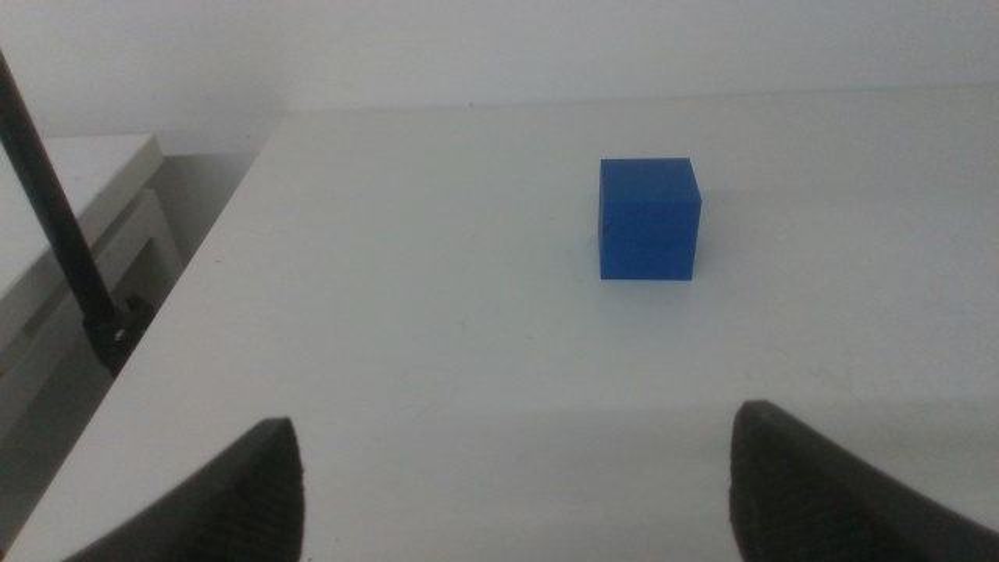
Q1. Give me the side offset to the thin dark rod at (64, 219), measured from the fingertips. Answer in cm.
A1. Left: 24.9cm

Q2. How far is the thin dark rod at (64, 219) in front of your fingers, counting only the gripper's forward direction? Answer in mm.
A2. 287mm

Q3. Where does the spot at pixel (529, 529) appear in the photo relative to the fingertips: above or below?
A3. Below

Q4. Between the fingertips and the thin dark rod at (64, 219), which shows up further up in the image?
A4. The thin dark rod at (64, 219)

